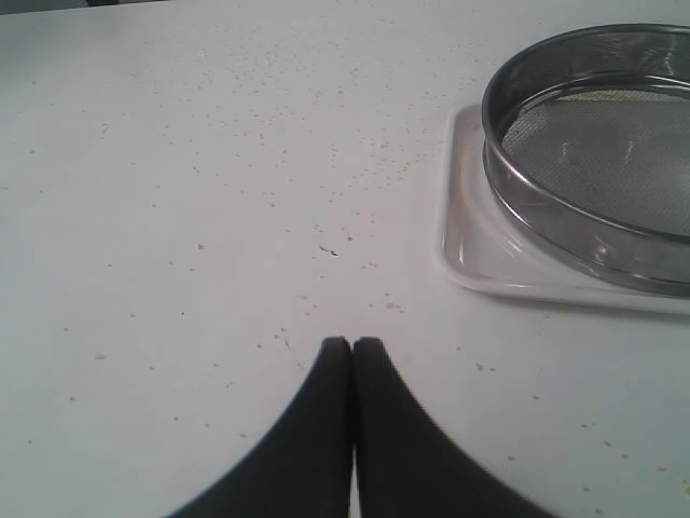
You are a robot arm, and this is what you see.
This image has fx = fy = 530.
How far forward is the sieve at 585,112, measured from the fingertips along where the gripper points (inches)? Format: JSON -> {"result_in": 11.9}
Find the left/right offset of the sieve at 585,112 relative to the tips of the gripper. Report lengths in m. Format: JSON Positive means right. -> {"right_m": 0.178}
